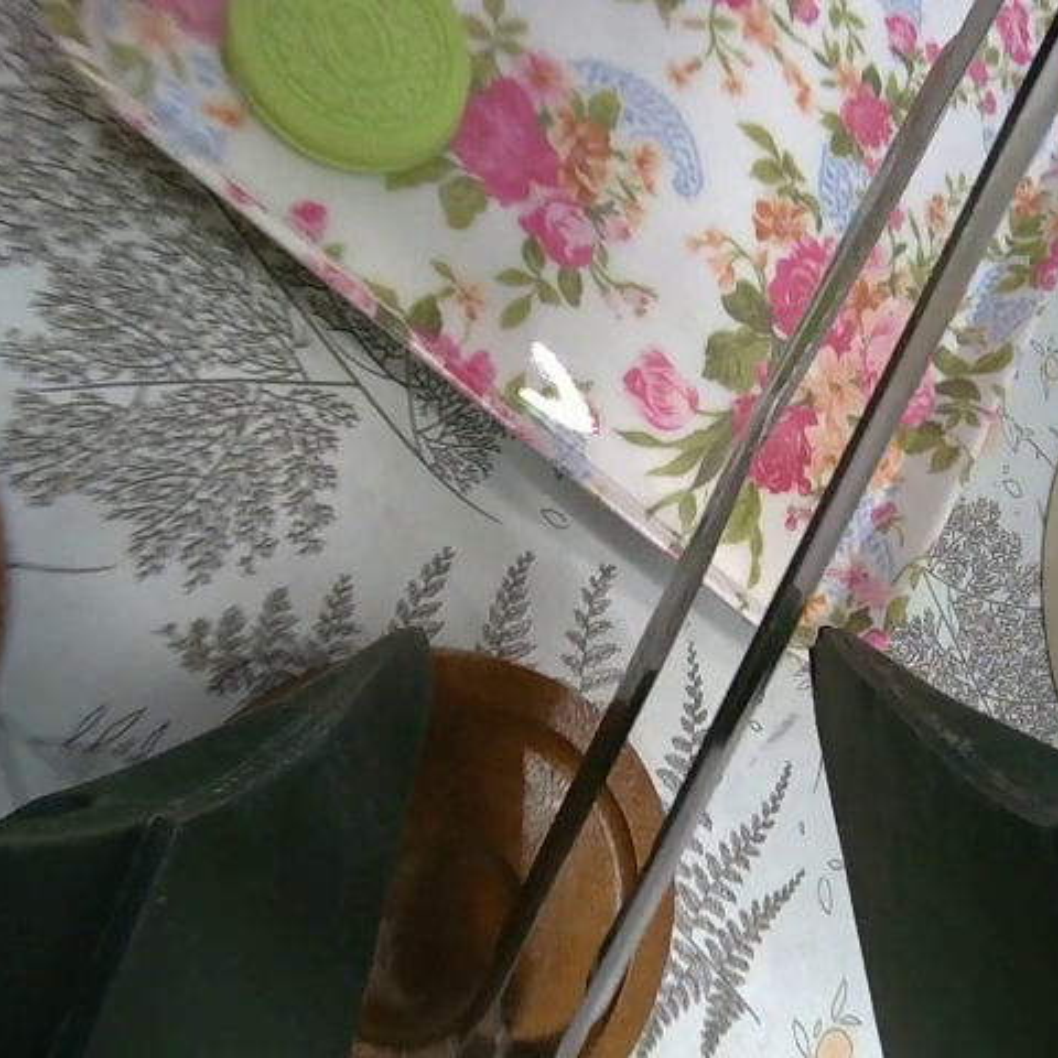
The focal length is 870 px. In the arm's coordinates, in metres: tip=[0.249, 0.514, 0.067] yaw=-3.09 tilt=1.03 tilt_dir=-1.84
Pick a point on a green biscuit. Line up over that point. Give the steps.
Green biscuit: at (347, 78)
Spot straight below the gripper: (531, 641)
Gap right in the image ≈ -0.045 m
Gap up in the image ≈ 0.104 m
Image right, in the arm's axes = (cos(yaw), sin(yaw)) = (cos(-3.09), sin(-3.09)) = (-0.999, -0.052)
Image up, in the arm's axes = (-sin(yaw), cos(yaw)) = (0.052, -0.999)
Move = gap right · image right + gap up · image up = -0.045 · (-0.999, -0.052) + 0.104 · (0.052, -0.999) = (0.050, -0.102) m
Goal = tip + move = (0.249, 0.514) + (0.050, -0.102) = (0.299, 0.412) m
Length of the move = √(0.050² + (-0.102)²) = 0.114 m
Already lined up (within 0.02 m)? 0.114 ≥ 0.02, so no
